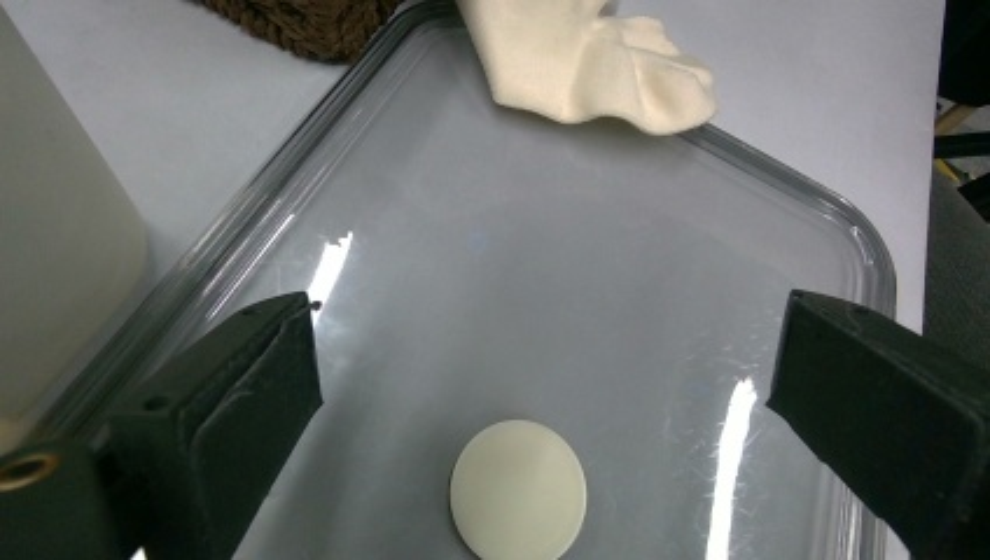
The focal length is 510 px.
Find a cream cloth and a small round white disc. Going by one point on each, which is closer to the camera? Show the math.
Cream cloth: pixel (580, 66), depth ≈ 17.8 cm
Small round white disc: pixel (517, 479), depth ≈ 12.7 cm
Depths: 12.7 < 17.8
Answer: small round white disc
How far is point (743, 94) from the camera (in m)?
0.212
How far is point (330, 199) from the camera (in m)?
0.149
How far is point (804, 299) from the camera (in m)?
0.080
